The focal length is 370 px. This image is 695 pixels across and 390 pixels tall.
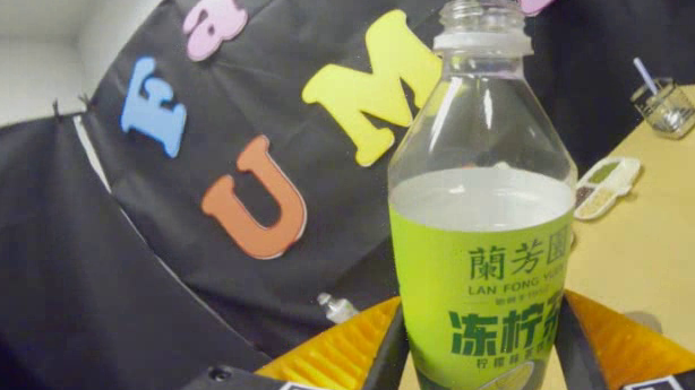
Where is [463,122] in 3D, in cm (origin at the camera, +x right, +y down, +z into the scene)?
(3.3, -2.4, 10.0)

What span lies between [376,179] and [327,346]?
747 mm

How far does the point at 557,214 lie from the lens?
0.302ft

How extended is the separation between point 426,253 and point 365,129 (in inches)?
29.95

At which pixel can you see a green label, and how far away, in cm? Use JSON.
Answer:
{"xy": [479, 243], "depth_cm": 9.5}

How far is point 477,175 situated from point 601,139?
0.775 metres

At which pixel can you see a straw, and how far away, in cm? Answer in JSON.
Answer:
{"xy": [644, 74], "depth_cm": 40.9}

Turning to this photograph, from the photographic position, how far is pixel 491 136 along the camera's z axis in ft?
0.314

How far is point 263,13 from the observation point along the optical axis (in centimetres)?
86.1

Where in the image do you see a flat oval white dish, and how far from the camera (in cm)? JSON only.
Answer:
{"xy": [607, 185], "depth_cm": 50.3}

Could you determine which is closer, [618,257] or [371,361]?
[371,361]

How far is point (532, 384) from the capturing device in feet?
0.375

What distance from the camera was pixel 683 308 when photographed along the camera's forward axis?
0.213 metres

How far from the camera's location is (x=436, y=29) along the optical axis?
28.98 inches

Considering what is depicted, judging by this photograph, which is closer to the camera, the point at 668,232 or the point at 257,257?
the point at 668,232

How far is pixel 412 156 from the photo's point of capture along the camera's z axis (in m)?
0.109

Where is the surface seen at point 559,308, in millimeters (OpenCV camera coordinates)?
(72, 51, 111)

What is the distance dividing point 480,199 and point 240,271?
0.996 metres

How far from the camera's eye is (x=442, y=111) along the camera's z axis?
0.105 meters

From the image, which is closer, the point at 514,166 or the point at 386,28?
the point at 514,166
